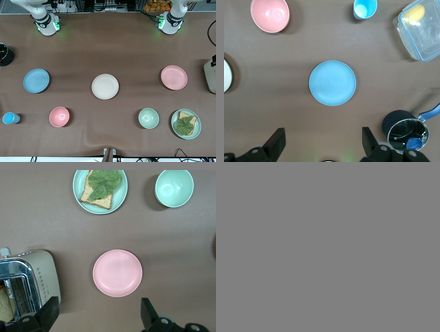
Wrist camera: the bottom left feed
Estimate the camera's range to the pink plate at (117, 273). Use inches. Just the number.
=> 22.8
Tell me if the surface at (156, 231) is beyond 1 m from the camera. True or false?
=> False
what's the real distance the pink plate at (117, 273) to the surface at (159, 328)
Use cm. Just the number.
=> 48.5
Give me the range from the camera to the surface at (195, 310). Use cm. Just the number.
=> 60.6
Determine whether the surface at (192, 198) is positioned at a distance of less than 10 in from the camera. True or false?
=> False
